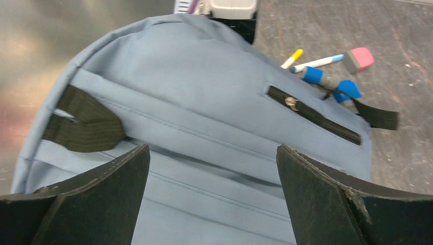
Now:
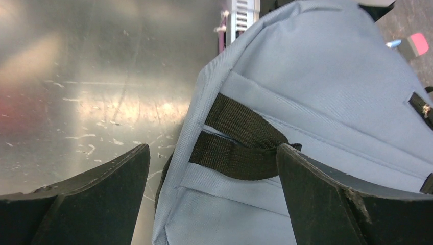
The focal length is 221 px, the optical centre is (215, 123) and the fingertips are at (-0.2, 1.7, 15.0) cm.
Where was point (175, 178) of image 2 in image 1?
[27, 151]
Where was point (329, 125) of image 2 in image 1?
[176, 112]
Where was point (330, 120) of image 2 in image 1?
[178, 108]
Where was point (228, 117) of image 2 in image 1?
[74, 102]
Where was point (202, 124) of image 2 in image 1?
[54, 109]
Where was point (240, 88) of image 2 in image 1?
[87, 81]
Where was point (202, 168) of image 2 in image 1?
[56, 144]
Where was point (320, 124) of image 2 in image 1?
[167, 112]
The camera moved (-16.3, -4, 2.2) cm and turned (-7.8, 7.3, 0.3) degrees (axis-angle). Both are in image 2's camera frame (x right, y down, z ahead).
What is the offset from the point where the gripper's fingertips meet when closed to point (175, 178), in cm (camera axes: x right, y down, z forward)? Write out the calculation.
Match in image 1: (27, 151)
Lens distortion: small
With the camera's turn undone = (27, 151) rotated by (7.8, -7.3, -0.3) degrees = (-26, 124)
Parallax in x = -26 - 175 = -201 px
Pixels from centre = -26 - 215 = -241 px
Depth = (focal length * move right - pixels from centre * move ahead) / parallax = (221 * (-16.3) - (-241) * 2.2) / (-201) = (-3602.3 - (-530.2)) / (-201) = -3072.1 / (-201) = 15.3 cm
Right of the camera = (x - centre x) * depth / focal length = (175 - 215) * 15.3 / 221 = -2.8 cm
Down from the camera = (y - centre y) * depth / focal length = (178 - 123) * 15.3 / 221 = 3.8 cm
Offset = (right, down, depth) - fingertips = (-2.8, 3.8, 15.3) - (-0.2, 1.7, 15.0) = (-2.6, 2.1, 0.3) cm
Is that point where the fingertips would close? maybe
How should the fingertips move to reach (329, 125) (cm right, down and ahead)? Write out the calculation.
Match in image 1: (176, 112)
Lens distortion: small
With the camera's turn undone = (176, 112) rotated by (7.8, -7.3, -0.3) degrees = (145, 81)
Parallax in x = 145 - 329 = -184 px
Pixels from centre = 145 - 215 = -70 px
Depth = (focal length * move right - pixels from centre * move ahead) / parallax = (221 * (-16.3) - (-70) * 2.2) / (-184) = (-3602.3 - (-154)) / (-184) = -3448.3 / (-184) = 18.7 cm
Right of the camera = (x - centre x) * depth / focal length = (329 - 215) * 18.7 / 221 = 9.6 cm
Down from the camera = (y - centre y) * depth / focal length = (125 - 123) * 18.7 / 221 = 0.2 cm
Offset = (right, down, depth) - fingertips = (9.6, 0.2, 18.7) - (-0.2, 1.7, 15.0) = (9.8, -1.5, 3.7) cm
Is that point where the fingertips would close? no
